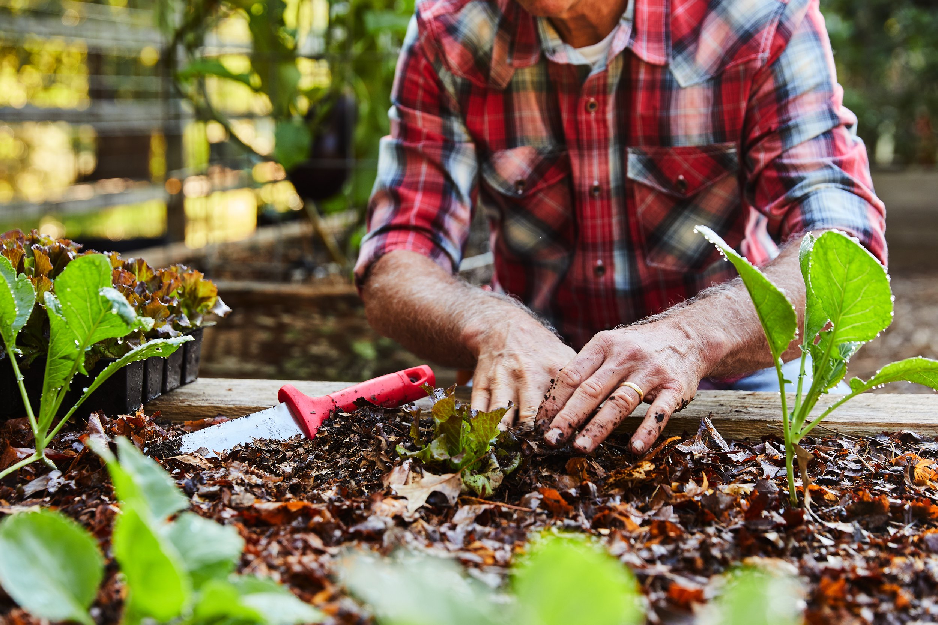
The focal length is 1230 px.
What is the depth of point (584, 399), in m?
1.209
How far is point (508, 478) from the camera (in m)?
1.130
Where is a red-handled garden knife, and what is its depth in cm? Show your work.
Position in the image: (307, 412)
Edge pixels: (160, 453), (434, 376)
Size in the image = sqrt((434 - 160)^2 + (453 - 376)^2) = 285 px
Physical size: about 29.1 cm
Distance from the camera = focal length * physical size / size in the image = 1230 * 29.1 / 285 = 125.6 cm
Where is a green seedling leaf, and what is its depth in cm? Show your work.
Position in the image: (79, 324)
Edge pixels: (41, 427), (105, 256)
Size in the image = sqrt((105 - 41)^2 + (427 - 256)^2) = 183 px
Physical size: about 15.9 cm
Distance from the camera = focal length * physical size / size in the image = 1230 * 15.9 / 183 = 106.9 cm
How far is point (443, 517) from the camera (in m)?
1.064
